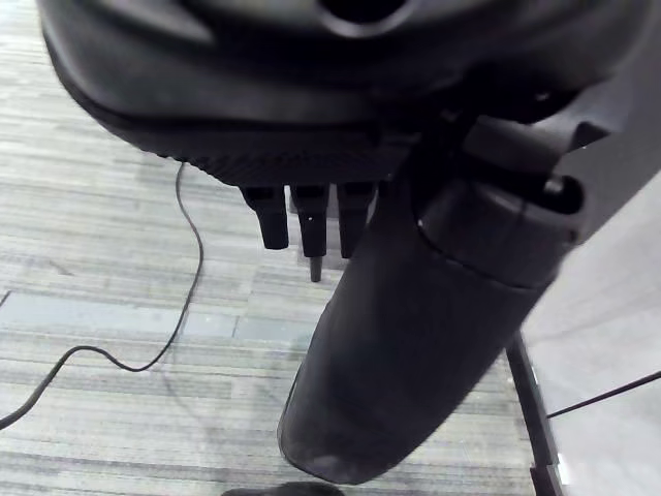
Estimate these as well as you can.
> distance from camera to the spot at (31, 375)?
approx. 55.4 centimetres
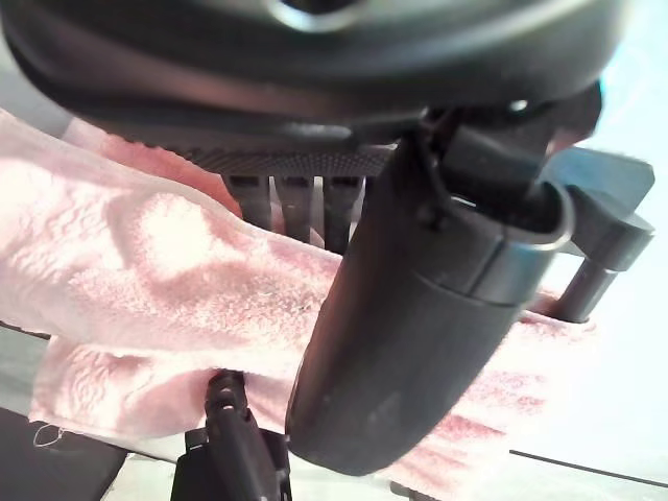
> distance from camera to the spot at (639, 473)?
approx. 23.2 centimetres
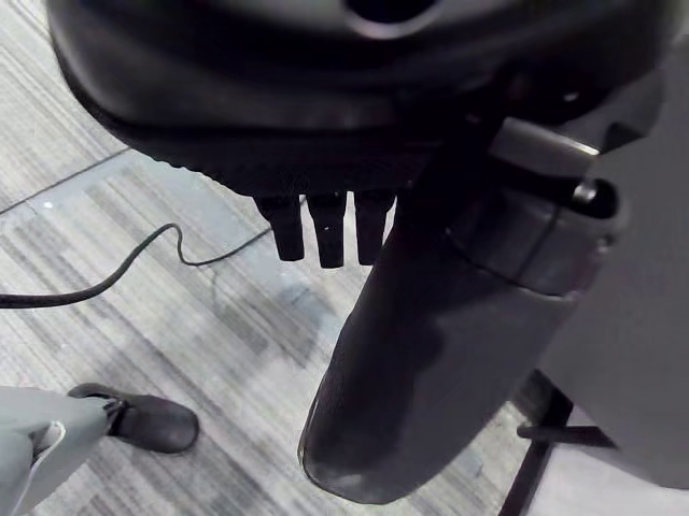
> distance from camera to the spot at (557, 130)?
approx. 5.0 centimetres
